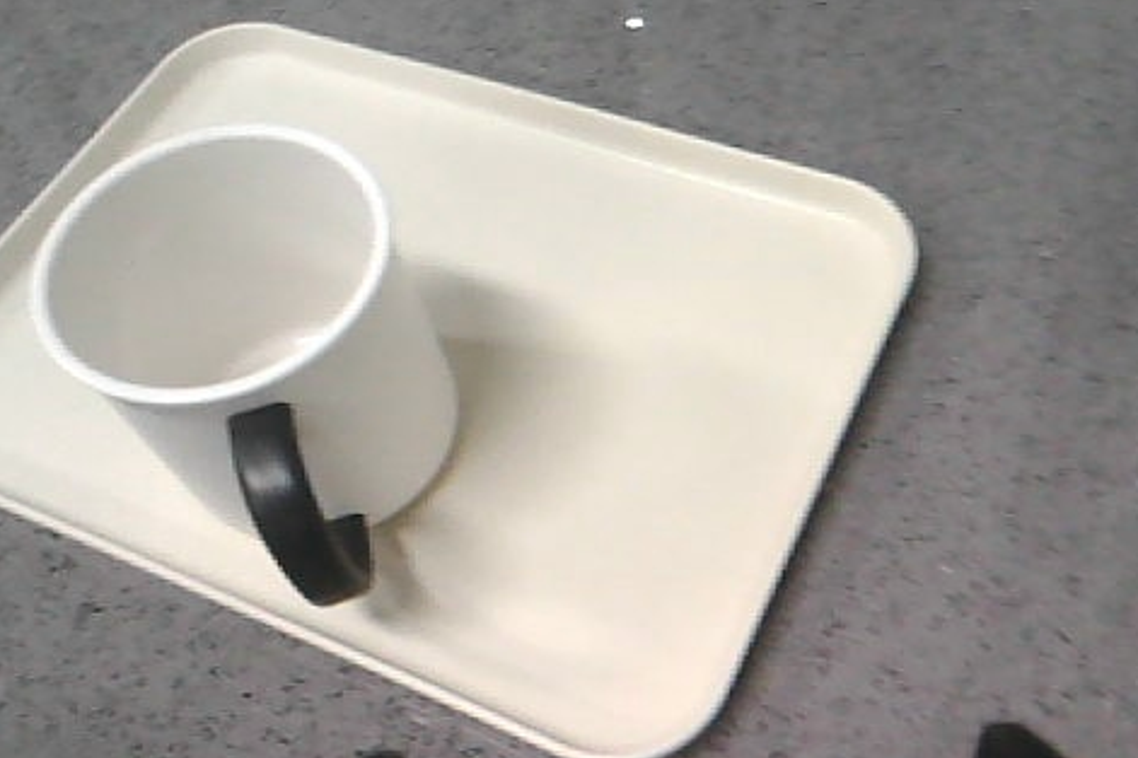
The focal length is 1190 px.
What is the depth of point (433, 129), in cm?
45.8
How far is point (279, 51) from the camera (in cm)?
48.3
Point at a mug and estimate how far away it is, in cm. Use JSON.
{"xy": [221, 288], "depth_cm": 37.4}
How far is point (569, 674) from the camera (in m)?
0.339
